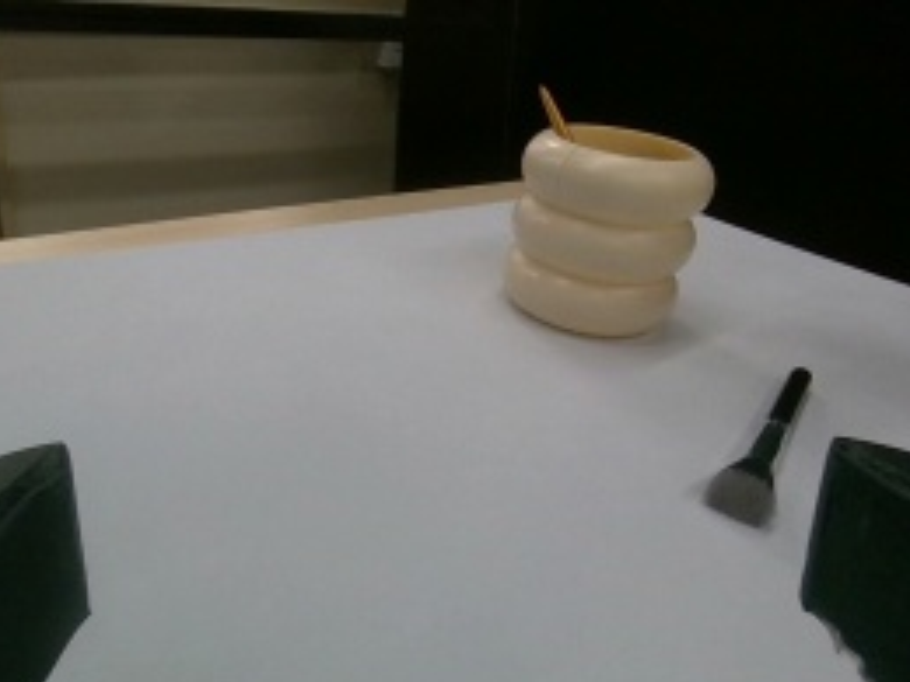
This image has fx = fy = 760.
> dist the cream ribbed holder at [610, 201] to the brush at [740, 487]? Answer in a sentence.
Measured in 3D, the distance from the cream ribbed holder at [610, 201] to the brush at [740, 487] is 165 mm.
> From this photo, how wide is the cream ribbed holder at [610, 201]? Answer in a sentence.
A gripper closing on the cream ribbed holder at [610, 201] needs an opening of about 93 mm.
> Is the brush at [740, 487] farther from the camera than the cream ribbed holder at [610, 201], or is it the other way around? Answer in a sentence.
Comparing the brush at [740, 487] with the cream ribbed holder at [610, 201], the object at greater depth is the cream ribbed holder.
